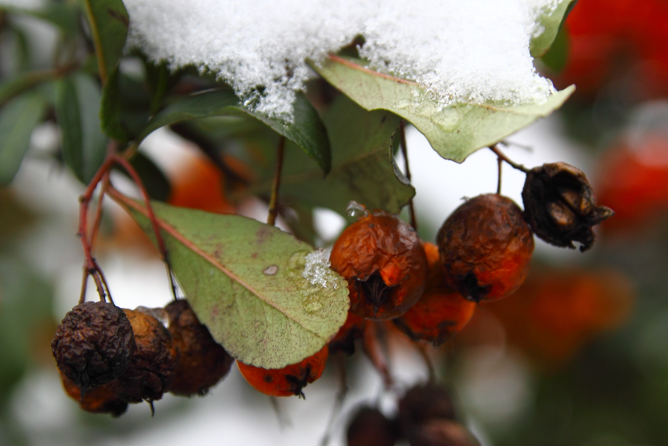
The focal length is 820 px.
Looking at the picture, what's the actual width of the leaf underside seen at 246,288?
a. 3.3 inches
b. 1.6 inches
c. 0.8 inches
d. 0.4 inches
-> d
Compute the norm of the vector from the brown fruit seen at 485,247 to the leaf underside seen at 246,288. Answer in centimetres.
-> 1.9 centimetres.
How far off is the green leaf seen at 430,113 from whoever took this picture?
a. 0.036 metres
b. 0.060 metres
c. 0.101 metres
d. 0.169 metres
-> b
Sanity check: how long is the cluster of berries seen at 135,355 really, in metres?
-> 0.014 metres.
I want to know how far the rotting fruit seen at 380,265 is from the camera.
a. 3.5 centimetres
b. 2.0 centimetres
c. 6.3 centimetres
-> c
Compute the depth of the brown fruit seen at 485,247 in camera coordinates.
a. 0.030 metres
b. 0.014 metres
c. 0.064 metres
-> c
